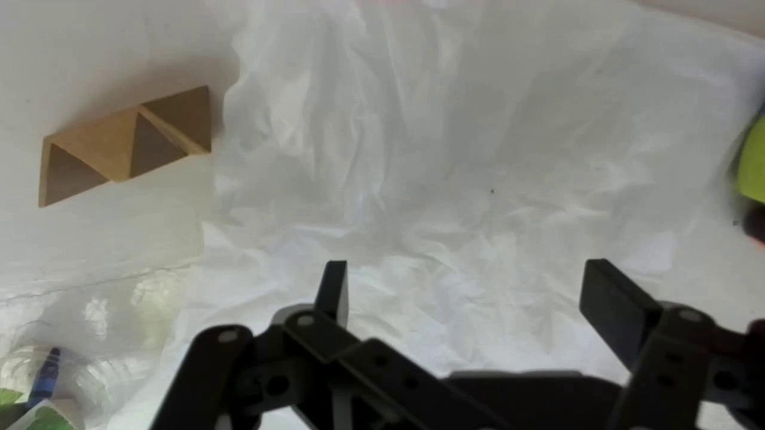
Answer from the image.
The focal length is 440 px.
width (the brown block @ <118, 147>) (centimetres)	2.1
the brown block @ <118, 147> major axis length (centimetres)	6.1
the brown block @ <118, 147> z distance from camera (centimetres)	14.6
